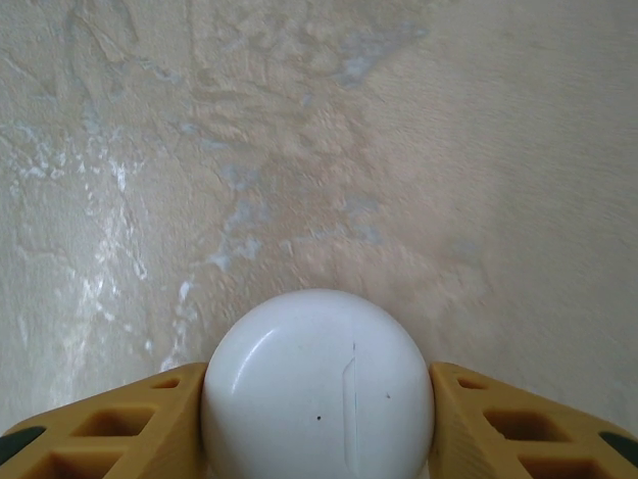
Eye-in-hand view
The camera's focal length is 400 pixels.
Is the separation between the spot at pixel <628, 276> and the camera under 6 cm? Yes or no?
No.
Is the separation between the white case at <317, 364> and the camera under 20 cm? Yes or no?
Yes.
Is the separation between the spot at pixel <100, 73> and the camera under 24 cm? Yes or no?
Yes.
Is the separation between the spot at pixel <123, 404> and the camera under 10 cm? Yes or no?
Yes.
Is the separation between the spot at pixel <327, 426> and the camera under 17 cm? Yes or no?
Yes.
